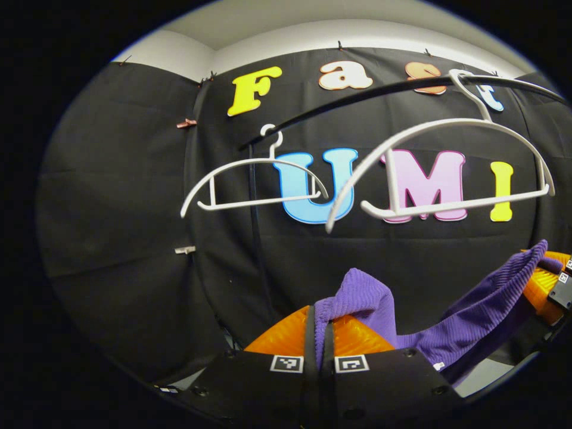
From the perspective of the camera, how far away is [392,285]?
642 mm

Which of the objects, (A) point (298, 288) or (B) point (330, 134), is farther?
(A) point (298, 288)

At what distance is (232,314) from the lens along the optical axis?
95.7 cm

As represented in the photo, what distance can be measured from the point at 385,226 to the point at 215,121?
981 mm

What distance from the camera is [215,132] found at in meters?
0.847

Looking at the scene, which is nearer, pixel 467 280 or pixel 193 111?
pixel 467 280

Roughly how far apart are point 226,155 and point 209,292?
2.757 feet

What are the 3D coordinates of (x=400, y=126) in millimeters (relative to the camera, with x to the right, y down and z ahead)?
(420, -393, 562)

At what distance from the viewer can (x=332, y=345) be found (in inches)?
2.97

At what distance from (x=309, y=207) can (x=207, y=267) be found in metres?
0.676

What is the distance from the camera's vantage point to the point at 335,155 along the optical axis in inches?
26.01

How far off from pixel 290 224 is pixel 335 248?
20.7 cm

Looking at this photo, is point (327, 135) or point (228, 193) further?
point (228, 193)

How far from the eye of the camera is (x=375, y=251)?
0.653m

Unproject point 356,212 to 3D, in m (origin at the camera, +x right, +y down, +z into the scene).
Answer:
(0.255, -0.009, 0.664)

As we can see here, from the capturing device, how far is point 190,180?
89.9 cm

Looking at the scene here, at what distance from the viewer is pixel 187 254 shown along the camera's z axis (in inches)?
35.31

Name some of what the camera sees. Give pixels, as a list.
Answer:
- bare white hanger (444, 170)
- purple ribbed knit garment (462, 321)
